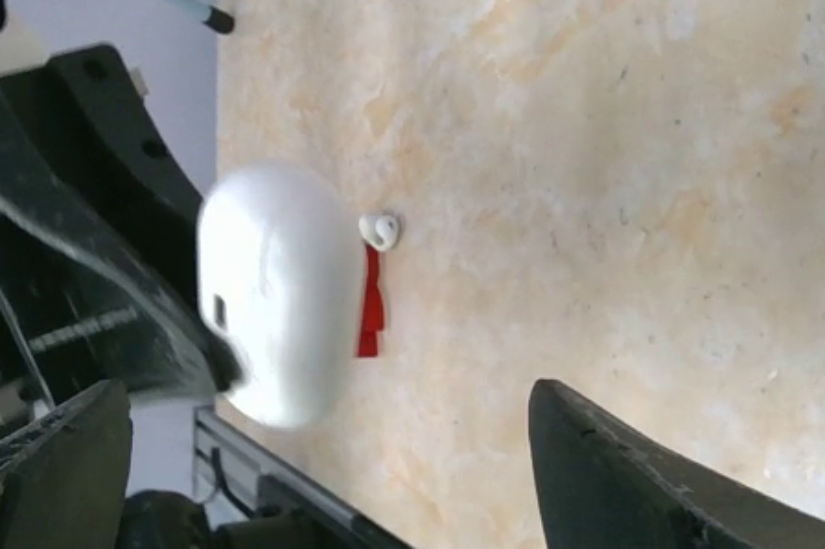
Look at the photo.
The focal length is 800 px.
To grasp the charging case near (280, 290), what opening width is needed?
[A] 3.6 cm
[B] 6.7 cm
[A] 3.6 cm
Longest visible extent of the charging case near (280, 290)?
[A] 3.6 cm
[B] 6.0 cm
[B] 6.0 cm
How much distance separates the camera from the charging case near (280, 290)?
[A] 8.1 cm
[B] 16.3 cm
[B] 16.3 cm
